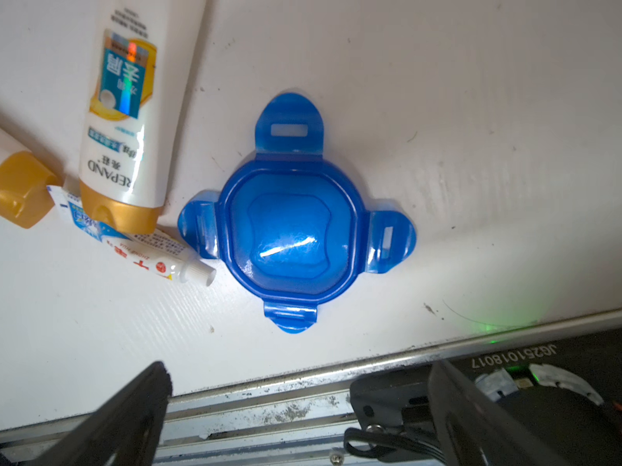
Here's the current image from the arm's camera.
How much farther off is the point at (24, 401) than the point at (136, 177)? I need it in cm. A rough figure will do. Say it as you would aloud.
eleven centimetres
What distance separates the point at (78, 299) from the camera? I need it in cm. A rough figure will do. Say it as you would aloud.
nineteen centimetres
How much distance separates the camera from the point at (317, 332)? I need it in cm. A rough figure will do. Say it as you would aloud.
eighteen centimetres
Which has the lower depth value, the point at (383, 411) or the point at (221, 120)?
the point at (221, 120)
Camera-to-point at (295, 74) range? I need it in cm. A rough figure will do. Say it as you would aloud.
thirteen centimetres
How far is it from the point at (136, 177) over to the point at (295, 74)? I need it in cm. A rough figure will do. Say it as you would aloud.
nine centimetres
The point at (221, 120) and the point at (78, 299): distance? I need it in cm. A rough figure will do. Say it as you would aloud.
seventeen centimetres
